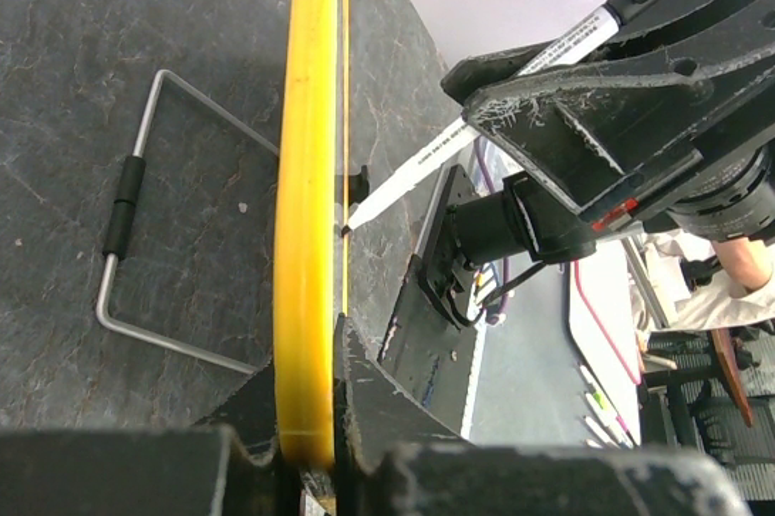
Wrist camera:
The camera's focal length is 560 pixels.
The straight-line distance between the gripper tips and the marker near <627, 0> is 15.2 centimeters.
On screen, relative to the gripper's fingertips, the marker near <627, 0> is higher.
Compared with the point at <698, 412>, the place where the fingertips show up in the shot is higher.
